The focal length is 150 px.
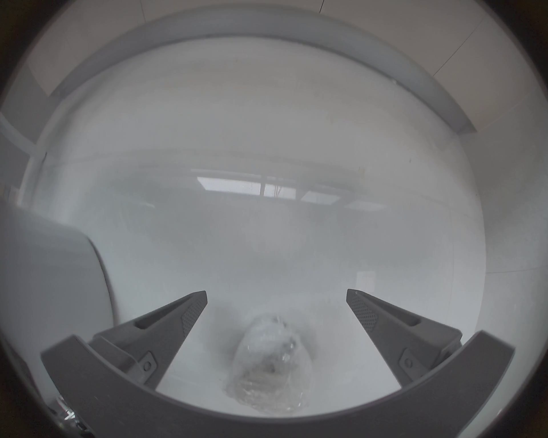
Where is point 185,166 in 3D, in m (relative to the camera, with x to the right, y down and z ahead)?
(-0.110, -0.065, 0.162)

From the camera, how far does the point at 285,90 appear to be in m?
0.20

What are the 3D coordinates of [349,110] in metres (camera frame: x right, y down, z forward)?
(0.133, -0.191, 0.207)

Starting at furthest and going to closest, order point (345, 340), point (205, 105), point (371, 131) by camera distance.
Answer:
point (371, 131) > point (205, 105) > point (345, 340)

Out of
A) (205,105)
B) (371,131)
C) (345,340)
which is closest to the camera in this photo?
(345,340)

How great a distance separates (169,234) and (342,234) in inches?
8.20

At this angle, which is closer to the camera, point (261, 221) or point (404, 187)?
point (261, 221)

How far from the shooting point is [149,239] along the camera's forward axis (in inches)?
5.65

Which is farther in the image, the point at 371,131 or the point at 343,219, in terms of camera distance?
the point at 371,131

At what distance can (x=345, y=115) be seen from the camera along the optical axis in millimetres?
203

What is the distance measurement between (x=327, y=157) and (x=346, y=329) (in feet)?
0.74

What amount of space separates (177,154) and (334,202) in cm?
21.2

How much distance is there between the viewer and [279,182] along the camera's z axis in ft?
0.58

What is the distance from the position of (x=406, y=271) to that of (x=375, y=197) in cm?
12.6

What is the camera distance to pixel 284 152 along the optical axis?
180 millimetres

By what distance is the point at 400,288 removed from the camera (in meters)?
0.17

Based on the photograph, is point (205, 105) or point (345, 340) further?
point (205, 105)

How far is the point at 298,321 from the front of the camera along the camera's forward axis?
0.15 m

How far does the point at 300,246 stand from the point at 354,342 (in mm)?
149

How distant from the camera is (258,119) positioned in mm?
181

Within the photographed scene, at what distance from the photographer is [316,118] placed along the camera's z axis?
19.3cm

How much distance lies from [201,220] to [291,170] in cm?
12.4

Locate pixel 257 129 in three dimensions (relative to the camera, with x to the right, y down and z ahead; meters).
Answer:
(-0.022, -0.119, 0.178)
